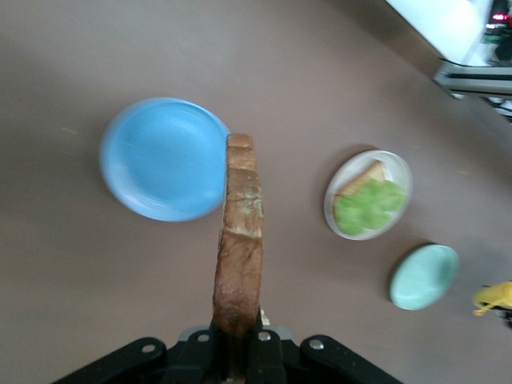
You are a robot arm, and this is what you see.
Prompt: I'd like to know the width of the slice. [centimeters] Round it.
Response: ~2 centimetres

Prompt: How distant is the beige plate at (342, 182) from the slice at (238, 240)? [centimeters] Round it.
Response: ~53 centimetres

